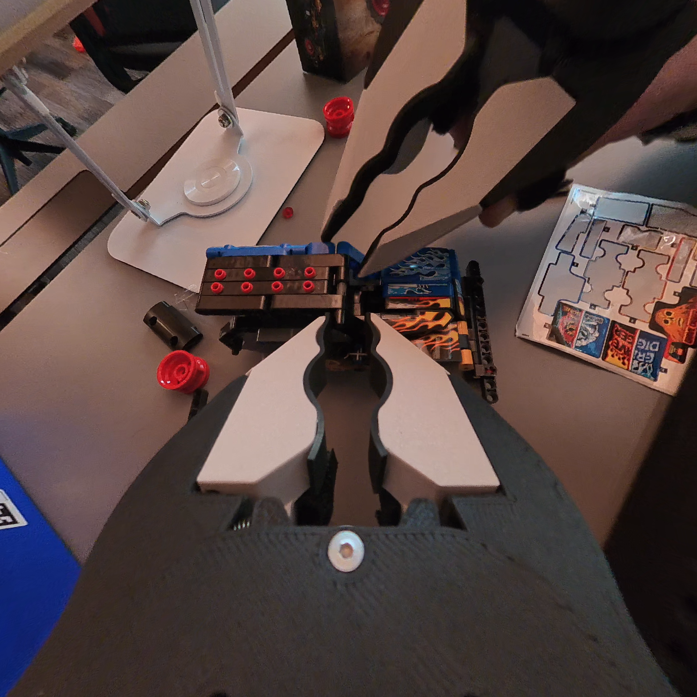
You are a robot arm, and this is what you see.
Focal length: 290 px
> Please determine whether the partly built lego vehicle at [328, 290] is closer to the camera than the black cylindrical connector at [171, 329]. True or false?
true
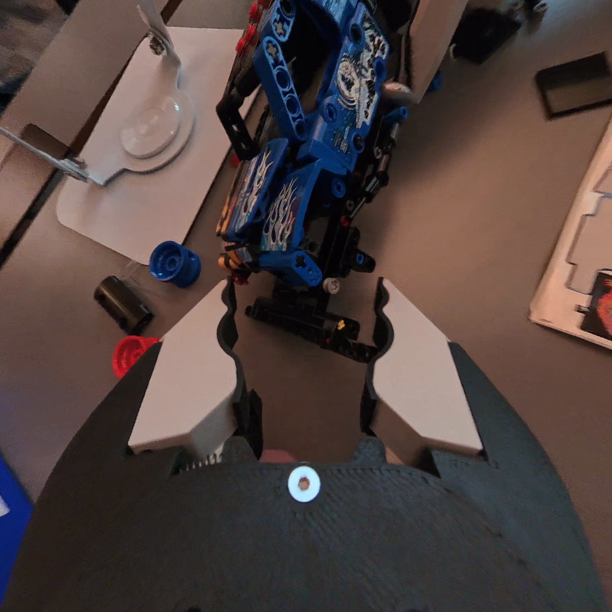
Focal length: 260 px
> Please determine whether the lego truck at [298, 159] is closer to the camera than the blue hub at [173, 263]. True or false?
true
